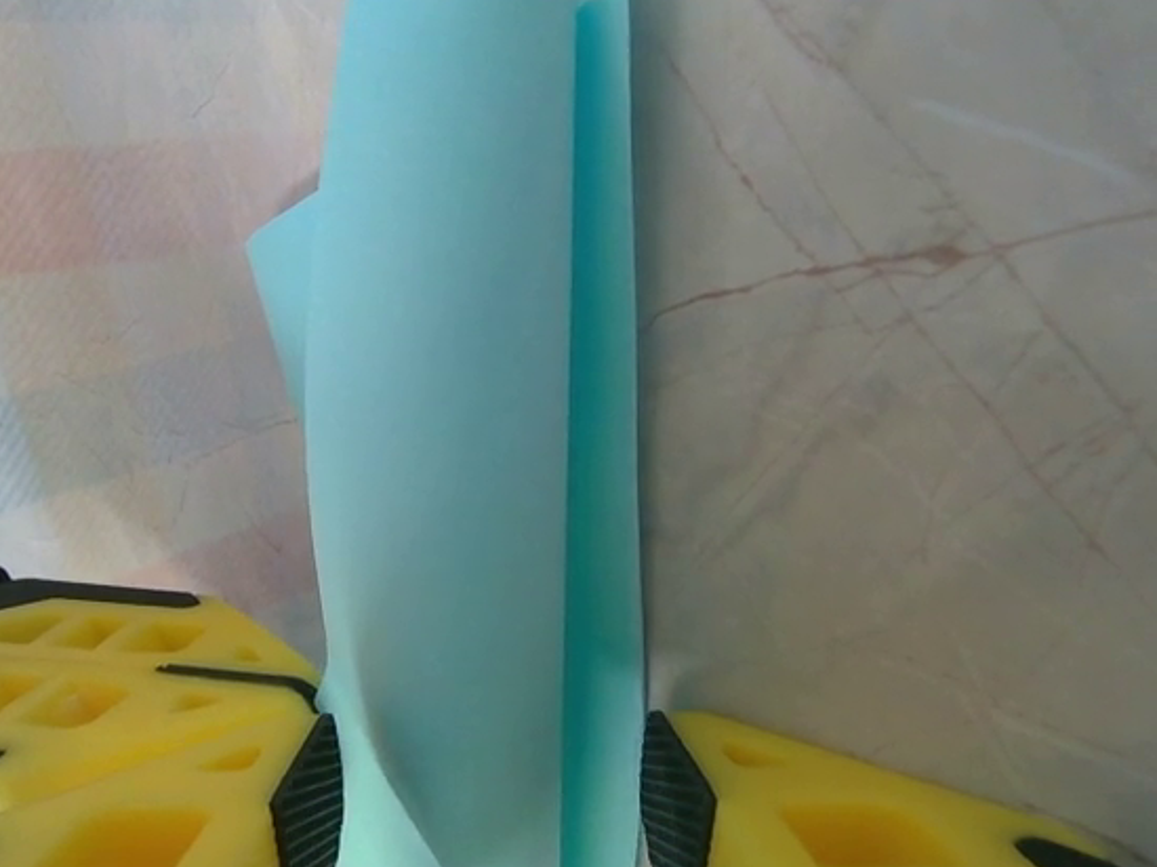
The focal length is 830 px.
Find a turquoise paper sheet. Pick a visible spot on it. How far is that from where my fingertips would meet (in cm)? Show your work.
Where the fingertips would meet: pixel (491, 754), depth ~ 9.3 cm
Turquoise paper sheet: pixel (449, 291), depth ~ 7.7 cm
Forward = object depth - fingertip depth = 7.7 - 9.3 = -1.6 cm
Right of the fingertips ~ -0.4 cm
Down from the fingertips ~ -4.9 cm
Distance = sqrt(forward**2 + right**2 + down**2) = sqrt((-1.6)**2 + (-0.4)**2 + (-4.9)**2) = 5.2 cm
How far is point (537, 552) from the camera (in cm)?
8.6
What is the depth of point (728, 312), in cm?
7.3
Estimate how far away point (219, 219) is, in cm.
14.0
